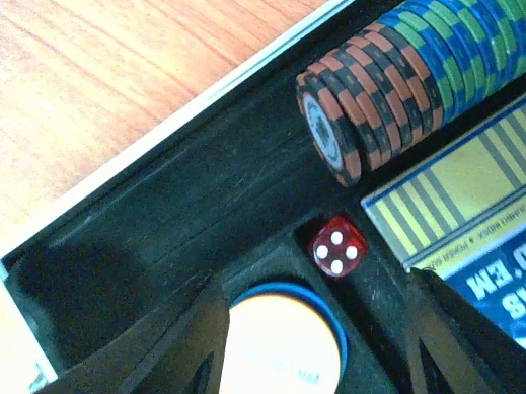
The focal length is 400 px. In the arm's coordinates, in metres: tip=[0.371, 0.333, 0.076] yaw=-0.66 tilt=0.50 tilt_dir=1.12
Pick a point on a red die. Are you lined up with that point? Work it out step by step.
Red die: at (337, 247)
Spot straight below the gripper: (329, 254)
Offset right in the image ~ 0.003 m
Offset up in the image ~ 0.002 m
Image right, in the arm's axes = (cos(yaw), sin(yaw)) = (cos(-0.66), sin(-0.66)) = (0.790, -0.613)
Image up, in the arm's axes = (-sin(yaw), cos(yaw)) = (0.613, 0.790)
Move = offset right * image right + offset up * image up = 0.003 * (0.790, -0.613) + 0.002 * (0.613, 0.790) = (0.004, 0.000) m
New position = tip + move = (0.371, 0.333) + (0.004, 0.000) = (0.375, 0.333) m
Length of the move = sqrt(0.004**2 + 0.000**2) = 0.004 m
Lined up (within 0.02 m)? 0.004 < 0.02, so yes
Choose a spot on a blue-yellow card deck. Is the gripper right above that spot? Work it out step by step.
Blue-yellow card deck: at (507, 212)
Spot straight below the gripper: (329, 254)
Offset right in the image ~ 0.056 m
Offset up in the image ~ 0.017 m
Image right, in the arm's axes = (cos(yaw), sin(yaw)) = (cos(-0.66), sin(-0.66)) = (0.790, -0.613)
Image up, in the arm's axes = (-sin(yaw), cos(yaw)) = (0.613, 0.790)
Move = offset right * image right + offset up * image up = 0.056 * (0.790, -0.613) + 0.017 * (0.613, 0.790) = (0.055, -0.021) m
New position = tip + move = (0.371, 0.333) + (0.055, -0.021) = (0.426, 0.312) m
Length of the move = sqrt(0.055**2 + (-0.021)**2) = 0.059 m
Lined up (within 0.02 m)? 0.059 >= 0.02, so no
